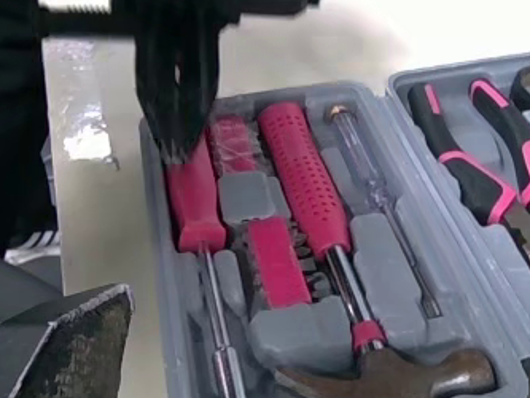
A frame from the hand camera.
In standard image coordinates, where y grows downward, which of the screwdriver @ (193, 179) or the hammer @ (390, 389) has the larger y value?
the hammer
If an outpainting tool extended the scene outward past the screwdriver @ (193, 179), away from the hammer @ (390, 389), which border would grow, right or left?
left
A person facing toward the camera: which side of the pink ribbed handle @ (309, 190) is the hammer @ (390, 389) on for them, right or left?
left
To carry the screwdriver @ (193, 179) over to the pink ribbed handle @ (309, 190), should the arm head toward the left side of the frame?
no
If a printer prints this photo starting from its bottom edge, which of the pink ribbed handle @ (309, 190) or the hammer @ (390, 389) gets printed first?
the hammer
